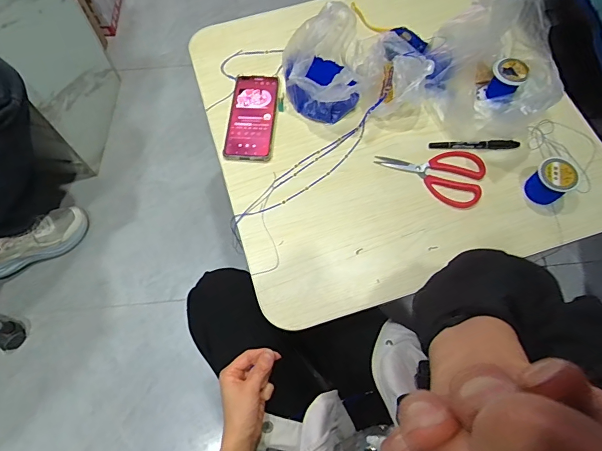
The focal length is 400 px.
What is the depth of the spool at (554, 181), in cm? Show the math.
Opposite edges: (531, 202), (570, 163)
Physical size parallel to the image plane: about 8.0 cm
Size in the image = sqrt((570 - 531)^2 + (202 - 163)^2) = 55 px
Distance from the camera = focal length * physical size / size in the image = 400 * 8.0 / 55 = 58.2 cm
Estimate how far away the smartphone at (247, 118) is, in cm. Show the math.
Opposite edges: (256, 75), (245, 160)
Physical size parallel to the image plane: about 14.1 cm
Size in the image = sqrt((256 - 245)^2 + (160 - 75)^2) = 86 px
Distance from the camera = focal length * physical size / size in the image = 400 * 14.1 / 86 = 65.6 cm
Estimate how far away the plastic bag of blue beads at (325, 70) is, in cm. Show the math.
Opposite edges: (328, 2), (333, 124)
Physical size parallel to the image plane: about 18.9 cm
Size in the image = sqrt((333 - 328)^2 + (124 - 2)^2) = 122 px
Distance from the camera = focal length * physical size / size in the image = 400 * 18.9 / 122 = 62.0 cm
